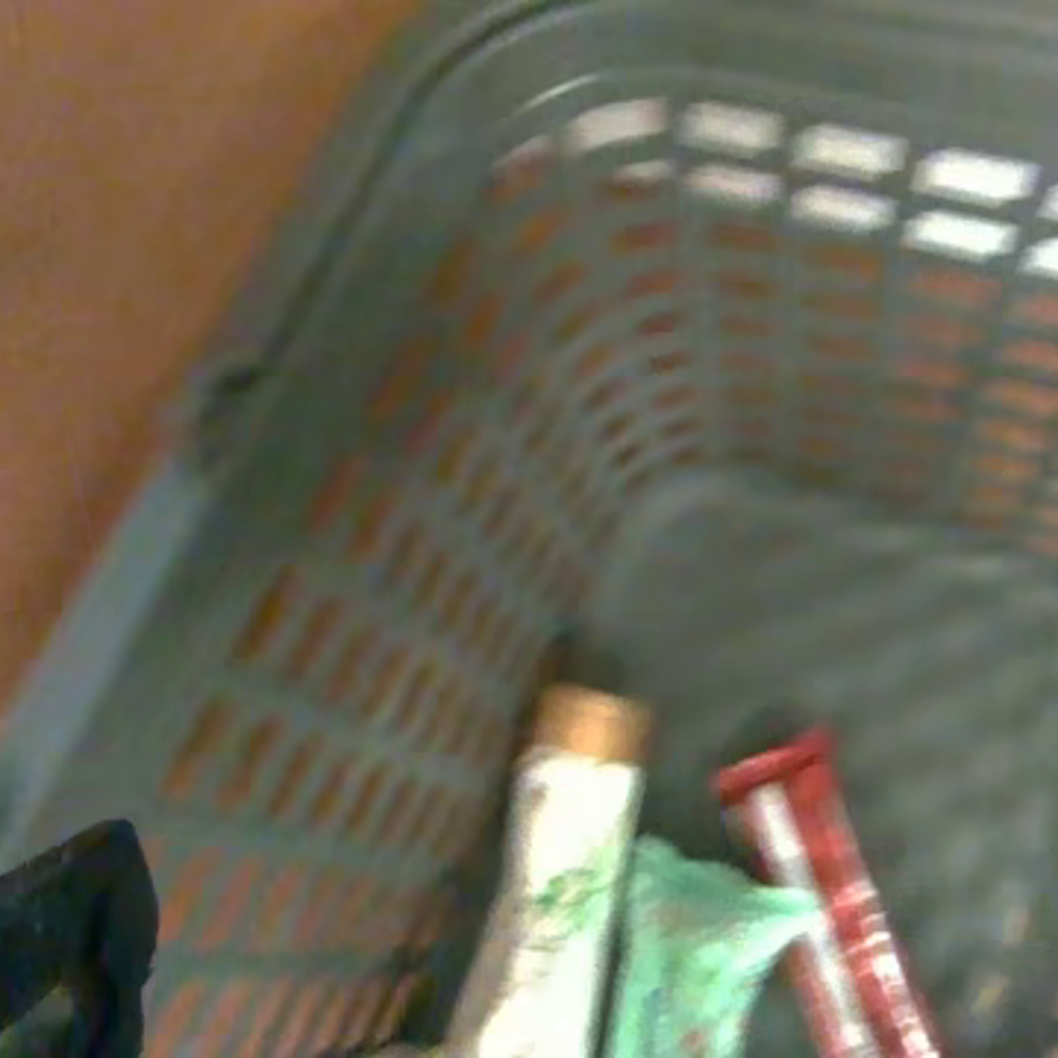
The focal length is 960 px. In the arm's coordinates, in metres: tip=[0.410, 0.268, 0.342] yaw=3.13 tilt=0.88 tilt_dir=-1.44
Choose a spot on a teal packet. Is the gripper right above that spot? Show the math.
Teal packet: pixel (715, 924)
Going straight down, the gripper lands at: (751, 930)
Error right in the picture ≈ -0.013 m
Error up in the picture ≈ 0.002 m
Picture right, in the arm's axes = (cos(yaw), sin(yaw)) = (cos(3.13), sin(3.13)) = (-1.000, 0.012)
Picture up, in the arm's axes = (-sin(yaw), cos(yaw)) = (-0.012, -1.000)
Move = error right * picture right + error up * picture up = -0.013 * (-1.000, 0.012) + 0.002 * (-0.012, -1.000) = (0.013, -0.002) m
New position = tip + move = (0.410, 0.268) + (0.013, -0.002) = (0.423, 0.266) m
Length of the move = sqrt(0.013^2 + (-0.002)^2) = 0.013 m
Lined up (within 0.02 m)? 0.013 < 0.02, so yes
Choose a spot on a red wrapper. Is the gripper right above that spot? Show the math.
Red wrapper: pixel (780, 792)
Going straight down, the gripper lands at: (751, 930)
Error right in the picture ≈ 0.012 m
Error up in the picture ≈ 0.053 m
Picture right, in the arm's axes = (cos(yaw), sin(yaw)) = (cos(3.13), sin(3.13)) = (-1.000, 0.012)
Picture up, in the arm's axes = (-sin(yaw), cos(yaw)) = (-0.012, -1.000)
Move = error right * picture right + error up * picture up = 0.012 * (-1.000, 0.012) + 0.053 * (-0.012, -1.000) = (-0.013, -0.053) m
New position = tip + move = (0.410, 0.268) + (-0.013, -0.053) = (0.397, 0.215) m
Length of the move = sqrt((-0.013)^2 + (-0.053)^2) = 0.055 m
Lined up (within 0.02 m)? 0.055 >= 0.02, so no
